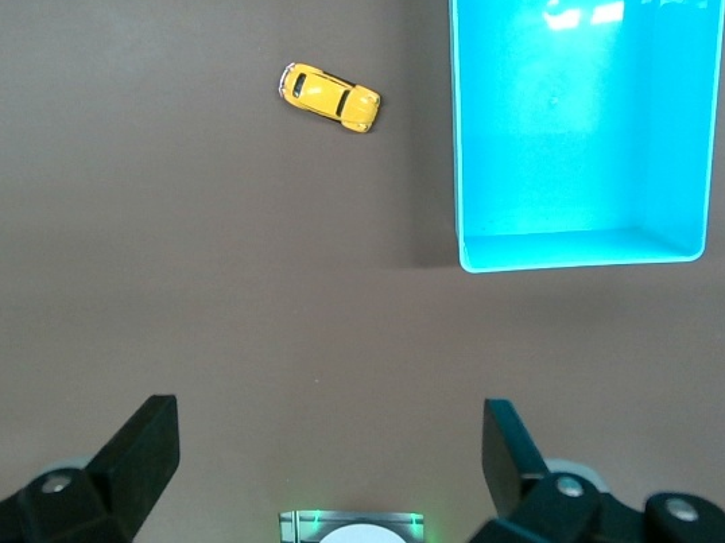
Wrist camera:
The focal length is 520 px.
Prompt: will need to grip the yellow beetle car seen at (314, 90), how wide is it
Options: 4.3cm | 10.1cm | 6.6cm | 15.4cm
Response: 4.3cm

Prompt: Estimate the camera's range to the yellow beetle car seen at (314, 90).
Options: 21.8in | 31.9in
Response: 21.8in

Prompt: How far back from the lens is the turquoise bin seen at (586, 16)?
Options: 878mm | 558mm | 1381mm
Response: 558mm

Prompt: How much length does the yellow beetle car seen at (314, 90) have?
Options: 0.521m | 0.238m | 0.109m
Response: 0.109m

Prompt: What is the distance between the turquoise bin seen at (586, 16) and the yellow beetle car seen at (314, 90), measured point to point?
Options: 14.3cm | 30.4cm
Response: 30.4cm

